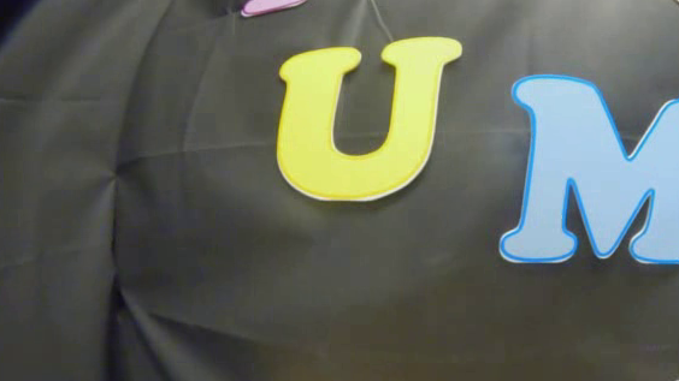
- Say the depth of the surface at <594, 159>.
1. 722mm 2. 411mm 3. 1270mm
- 2
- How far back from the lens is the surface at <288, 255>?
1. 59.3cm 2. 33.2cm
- 1
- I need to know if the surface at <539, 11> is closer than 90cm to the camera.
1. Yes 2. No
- 1
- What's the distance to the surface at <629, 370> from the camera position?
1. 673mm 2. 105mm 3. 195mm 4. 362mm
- 4
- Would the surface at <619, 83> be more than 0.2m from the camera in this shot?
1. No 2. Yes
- 2
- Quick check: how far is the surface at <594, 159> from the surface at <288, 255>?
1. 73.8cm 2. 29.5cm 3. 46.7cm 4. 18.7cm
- 3
